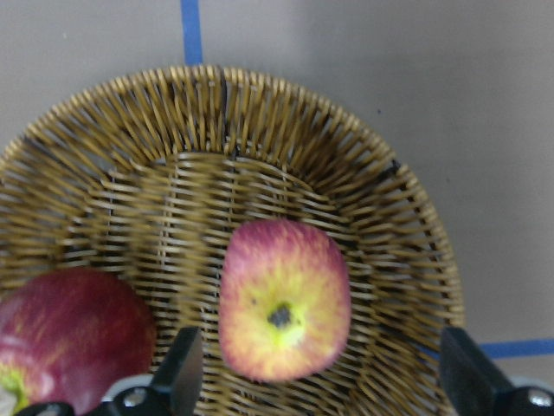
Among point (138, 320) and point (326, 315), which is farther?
point (138, 320)

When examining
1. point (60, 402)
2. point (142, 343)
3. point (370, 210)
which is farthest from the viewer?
point (370, 210)

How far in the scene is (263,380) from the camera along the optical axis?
6.47 inches

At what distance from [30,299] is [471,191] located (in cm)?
22.2

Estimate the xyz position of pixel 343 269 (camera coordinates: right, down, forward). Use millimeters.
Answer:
(27, 27, 172)

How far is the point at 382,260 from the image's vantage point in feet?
0.699

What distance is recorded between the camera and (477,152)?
0.734 feet

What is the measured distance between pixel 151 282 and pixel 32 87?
125 mm

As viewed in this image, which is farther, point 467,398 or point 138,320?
point 138,320

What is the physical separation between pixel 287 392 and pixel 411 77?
18.8 centimetres

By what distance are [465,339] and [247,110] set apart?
0.444ft

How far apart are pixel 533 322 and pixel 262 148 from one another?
0.601 feet

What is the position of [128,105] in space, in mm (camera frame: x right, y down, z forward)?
(-72, -48, 189)

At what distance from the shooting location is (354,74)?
22.1 cm

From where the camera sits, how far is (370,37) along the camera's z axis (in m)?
0.220

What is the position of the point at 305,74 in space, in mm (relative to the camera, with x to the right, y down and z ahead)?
(14, -73, 220)

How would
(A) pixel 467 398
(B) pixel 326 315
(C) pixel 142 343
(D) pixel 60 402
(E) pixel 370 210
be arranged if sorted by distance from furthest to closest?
(E) pixel 370 210
(C) pixel 142 343
(B) pixel 326 315
(A) pixel 467 398
(D) pixel 60 402

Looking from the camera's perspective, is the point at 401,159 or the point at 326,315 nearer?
the point at 326,315

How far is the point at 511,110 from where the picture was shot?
0.732ft

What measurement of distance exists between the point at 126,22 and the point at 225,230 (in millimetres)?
125

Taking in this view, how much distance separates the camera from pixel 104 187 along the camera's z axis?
211 millimetres

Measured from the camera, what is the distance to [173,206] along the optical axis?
216 millimetres

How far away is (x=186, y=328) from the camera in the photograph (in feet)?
0.478
